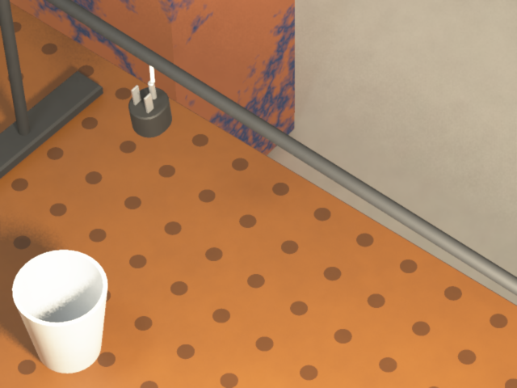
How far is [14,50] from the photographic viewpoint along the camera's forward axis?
1.518 metres

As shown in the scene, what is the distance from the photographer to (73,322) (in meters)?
1.393

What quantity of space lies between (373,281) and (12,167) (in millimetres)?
319

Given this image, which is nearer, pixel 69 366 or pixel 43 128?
pixel 69 366

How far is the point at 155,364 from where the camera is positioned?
1461 millimetres

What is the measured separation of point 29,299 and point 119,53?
1118 mm

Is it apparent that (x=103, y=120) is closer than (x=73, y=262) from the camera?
No

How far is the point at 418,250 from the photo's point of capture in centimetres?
152.8

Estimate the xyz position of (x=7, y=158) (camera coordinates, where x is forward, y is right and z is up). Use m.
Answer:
(1.580, -0.208, 0.030)

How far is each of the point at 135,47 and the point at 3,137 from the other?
0.252 meters

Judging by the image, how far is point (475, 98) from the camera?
2.888 metres

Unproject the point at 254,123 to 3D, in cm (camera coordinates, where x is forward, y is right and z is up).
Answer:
(133.5, -0.3, 5.0)

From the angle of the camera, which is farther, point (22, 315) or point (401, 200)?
point (401, 200)

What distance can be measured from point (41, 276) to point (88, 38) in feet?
3.761

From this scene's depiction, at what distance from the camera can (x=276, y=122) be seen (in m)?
2.787

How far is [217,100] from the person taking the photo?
1.349 meters

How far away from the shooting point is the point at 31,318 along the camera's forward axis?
1.396 meters
